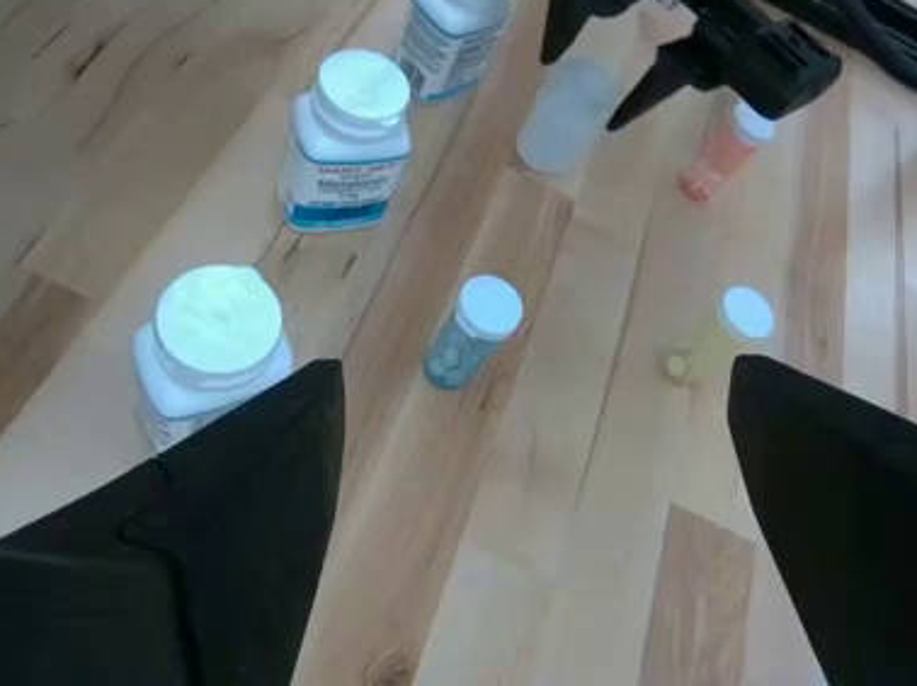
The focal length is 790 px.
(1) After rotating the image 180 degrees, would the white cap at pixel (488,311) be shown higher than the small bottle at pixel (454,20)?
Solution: Yes
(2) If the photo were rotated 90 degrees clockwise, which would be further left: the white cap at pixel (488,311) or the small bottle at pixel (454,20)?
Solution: The white cap
